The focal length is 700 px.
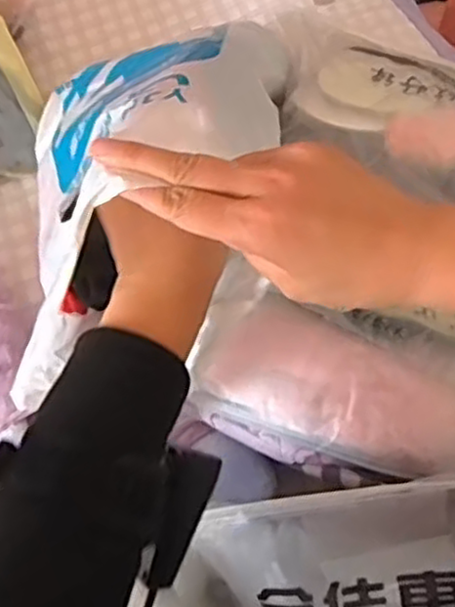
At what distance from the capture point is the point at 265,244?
316mm

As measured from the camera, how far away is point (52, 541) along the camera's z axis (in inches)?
13.31

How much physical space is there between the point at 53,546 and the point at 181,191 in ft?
0.55

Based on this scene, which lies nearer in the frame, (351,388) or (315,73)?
(351,388)

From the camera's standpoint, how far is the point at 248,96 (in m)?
0.45

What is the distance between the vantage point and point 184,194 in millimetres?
327

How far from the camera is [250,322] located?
0.48 metres

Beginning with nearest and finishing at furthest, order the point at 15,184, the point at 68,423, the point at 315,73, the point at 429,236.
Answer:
1. the point at 429,236
2. the point at 68,423
3. the point at 315,73
4. the point at 15,184

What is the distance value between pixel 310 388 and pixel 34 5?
52.4cm

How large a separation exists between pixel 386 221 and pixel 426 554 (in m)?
0.21

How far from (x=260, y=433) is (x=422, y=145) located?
0.24m

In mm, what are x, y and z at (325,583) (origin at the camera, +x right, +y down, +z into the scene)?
(60, 162, 440)

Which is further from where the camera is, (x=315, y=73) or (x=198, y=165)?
(x=315, y=73)

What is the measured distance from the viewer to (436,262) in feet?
1.01

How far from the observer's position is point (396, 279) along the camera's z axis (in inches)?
12.38

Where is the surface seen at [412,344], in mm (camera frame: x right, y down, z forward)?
(127, 27, 478)

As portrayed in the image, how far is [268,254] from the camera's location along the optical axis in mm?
319

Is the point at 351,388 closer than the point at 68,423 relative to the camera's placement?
No

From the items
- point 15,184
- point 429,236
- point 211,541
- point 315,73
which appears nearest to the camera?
point 429,236

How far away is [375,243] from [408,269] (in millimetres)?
19

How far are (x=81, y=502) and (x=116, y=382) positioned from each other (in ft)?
0.19

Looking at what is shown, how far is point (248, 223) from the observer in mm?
312

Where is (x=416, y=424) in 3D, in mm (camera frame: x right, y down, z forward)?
(126, 79, 473)
